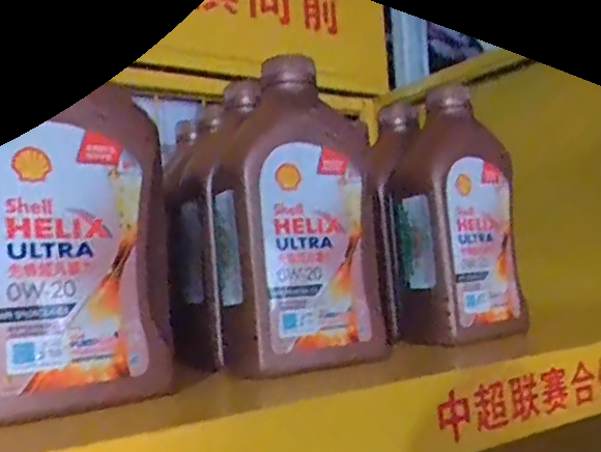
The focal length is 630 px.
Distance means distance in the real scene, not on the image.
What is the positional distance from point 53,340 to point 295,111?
8.81 inches

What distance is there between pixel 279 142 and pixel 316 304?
110mm

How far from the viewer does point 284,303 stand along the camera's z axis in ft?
1.318

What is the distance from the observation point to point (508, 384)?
1.286 feet

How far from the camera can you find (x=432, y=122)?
555 mm

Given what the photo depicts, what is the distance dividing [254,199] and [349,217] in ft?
0.242

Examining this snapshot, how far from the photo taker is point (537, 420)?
1.329ft

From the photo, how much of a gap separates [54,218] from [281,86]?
7.65 inches

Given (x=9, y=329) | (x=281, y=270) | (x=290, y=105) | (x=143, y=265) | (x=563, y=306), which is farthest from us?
(x=563, y=306)

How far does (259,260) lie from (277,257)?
0.012 metres

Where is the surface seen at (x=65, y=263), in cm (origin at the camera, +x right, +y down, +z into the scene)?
(-12.2, 2.0, 32.5)

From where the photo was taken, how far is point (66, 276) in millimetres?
324

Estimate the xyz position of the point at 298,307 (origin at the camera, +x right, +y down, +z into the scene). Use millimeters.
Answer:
(-1, 53, 407)

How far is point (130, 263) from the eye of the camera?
1.141 feet

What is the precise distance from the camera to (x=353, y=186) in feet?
1.432

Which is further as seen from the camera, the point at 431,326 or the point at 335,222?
the point at 431,326

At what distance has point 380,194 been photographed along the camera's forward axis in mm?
567

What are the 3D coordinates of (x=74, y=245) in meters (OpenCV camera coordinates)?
(-0.119, 0.010, 0.329)

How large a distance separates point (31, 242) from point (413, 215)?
307 millimetres

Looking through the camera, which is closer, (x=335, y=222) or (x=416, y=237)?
(x=335, y=222)

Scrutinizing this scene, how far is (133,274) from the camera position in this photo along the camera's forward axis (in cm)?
34.8

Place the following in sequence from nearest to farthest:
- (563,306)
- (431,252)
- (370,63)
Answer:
(431,252)
(563,306)
(370,63)

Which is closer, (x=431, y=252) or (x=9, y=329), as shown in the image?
(x=9, y=329)
